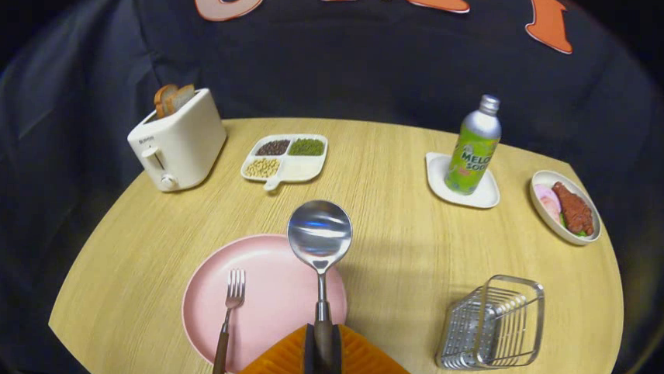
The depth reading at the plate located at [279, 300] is 277mm.
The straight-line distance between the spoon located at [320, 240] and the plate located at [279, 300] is 173mm.
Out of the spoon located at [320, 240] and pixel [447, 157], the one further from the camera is pixel [447, 157].
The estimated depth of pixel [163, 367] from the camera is 191mm.
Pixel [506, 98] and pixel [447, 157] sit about 298mm from each other.
